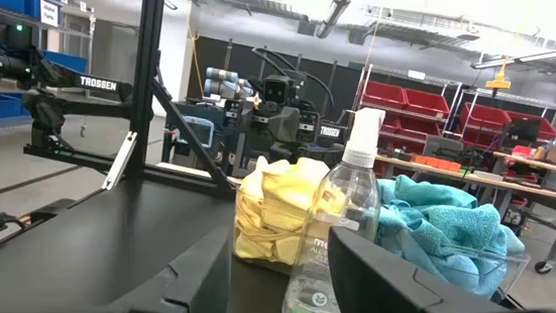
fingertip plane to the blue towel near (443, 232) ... 29.6 cm
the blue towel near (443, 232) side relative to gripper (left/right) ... right
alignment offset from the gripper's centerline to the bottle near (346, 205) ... right by 8.5 cm / down by 8.1 cm
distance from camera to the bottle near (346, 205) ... 33.2 cm
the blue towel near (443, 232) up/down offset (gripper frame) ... down by 16.2 cm
